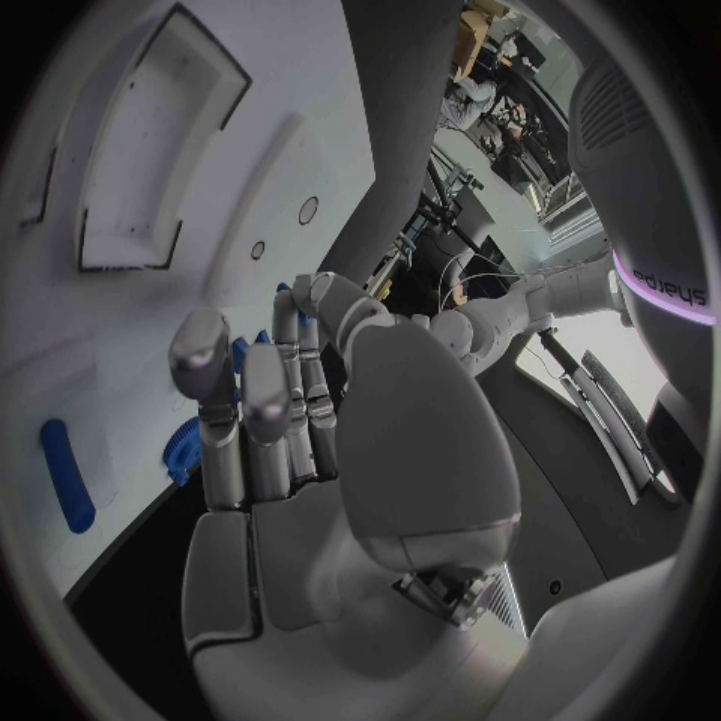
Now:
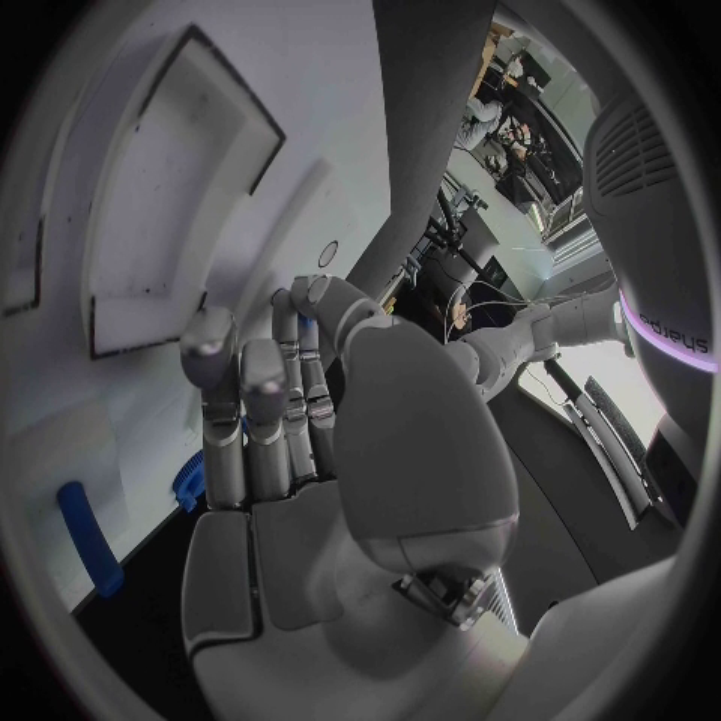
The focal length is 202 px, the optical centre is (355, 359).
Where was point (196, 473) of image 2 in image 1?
[186, 443]
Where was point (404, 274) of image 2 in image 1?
[400, 255]
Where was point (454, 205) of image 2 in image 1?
[448, 184]
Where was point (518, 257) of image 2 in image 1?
[515, 239]
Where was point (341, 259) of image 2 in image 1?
[324, 219]
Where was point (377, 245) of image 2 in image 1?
[365, 213]
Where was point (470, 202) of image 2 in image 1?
[465, 181]
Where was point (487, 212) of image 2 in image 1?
[483, 192]
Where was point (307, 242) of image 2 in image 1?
[285, 195]
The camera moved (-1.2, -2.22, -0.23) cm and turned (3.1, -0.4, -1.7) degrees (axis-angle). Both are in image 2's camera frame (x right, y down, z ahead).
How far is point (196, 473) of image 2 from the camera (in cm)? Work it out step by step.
In image 1: (186, 443)
Lens distortion: too large to triangulate
Depth by eye ≈ 15.3 cm
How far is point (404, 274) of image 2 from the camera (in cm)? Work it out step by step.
In image 1: (400, 255)
Lens distortion: too large to triangulate
Depth by eye ≈ 153.2 cm
